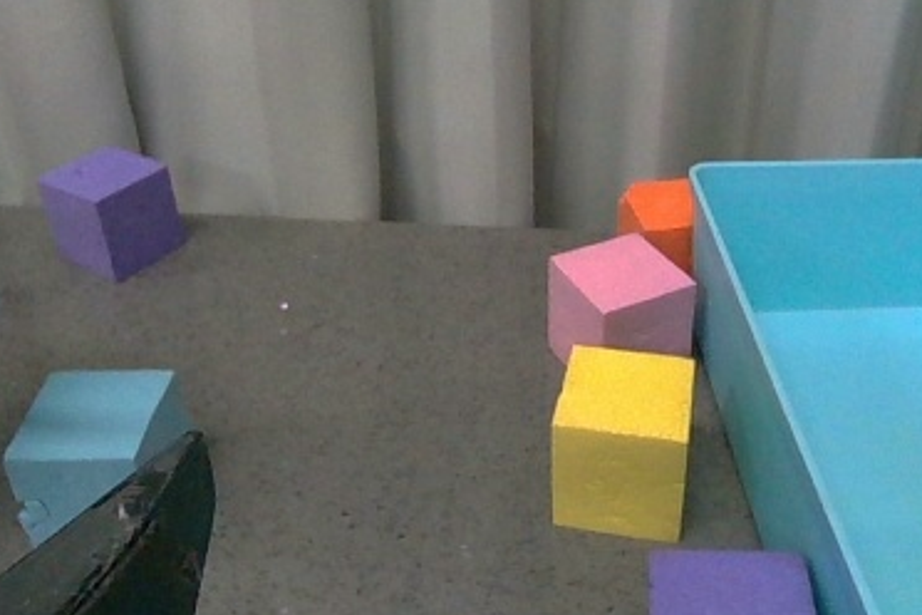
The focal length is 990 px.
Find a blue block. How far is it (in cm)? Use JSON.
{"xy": [95, 425], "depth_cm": 43.1}
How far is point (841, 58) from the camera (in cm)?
67.5
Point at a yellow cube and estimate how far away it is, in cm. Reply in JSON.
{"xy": [623, 412], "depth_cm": 43.7}
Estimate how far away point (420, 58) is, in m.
0.680
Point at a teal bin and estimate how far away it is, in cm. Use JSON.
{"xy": [908, 313], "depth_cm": 60.9}
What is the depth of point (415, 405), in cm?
53.9
